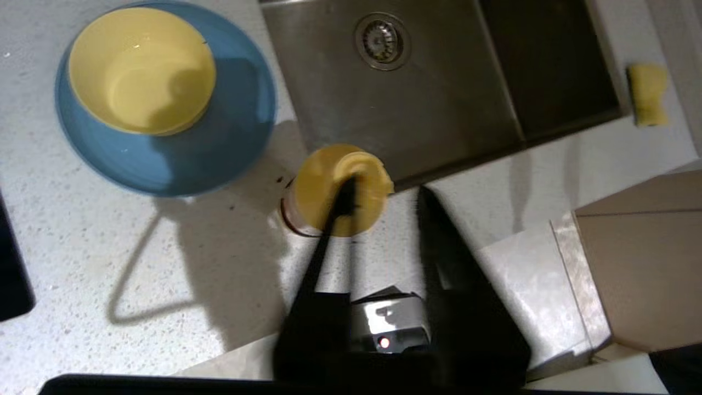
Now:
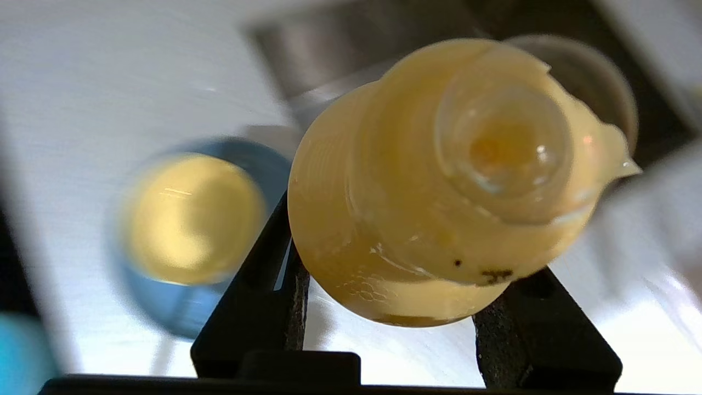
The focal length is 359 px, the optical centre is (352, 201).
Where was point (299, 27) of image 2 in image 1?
out of view
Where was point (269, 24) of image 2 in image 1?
out of view
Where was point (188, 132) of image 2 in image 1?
out of view
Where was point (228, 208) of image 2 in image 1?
[173, 72]
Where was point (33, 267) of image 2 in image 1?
out of view
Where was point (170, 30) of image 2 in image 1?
out of view
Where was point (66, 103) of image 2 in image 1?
out of view
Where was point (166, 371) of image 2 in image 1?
[93, 216]
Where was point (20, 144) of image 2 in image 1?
out of view
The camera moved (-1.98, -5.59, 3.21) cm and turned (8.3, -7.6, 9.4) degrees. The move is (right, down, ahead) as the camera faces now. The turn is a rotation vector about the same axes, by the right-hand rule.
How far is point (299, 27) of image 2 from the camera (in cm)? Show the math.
Same point in image 1: out of view, so can't triangulate
Depth by eye ~ 45.8 cm
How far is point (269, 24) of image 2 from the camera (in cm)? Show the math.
Same point in image 1: out of view, so can't triangulate
Depth by eye ~ 44.8 cm
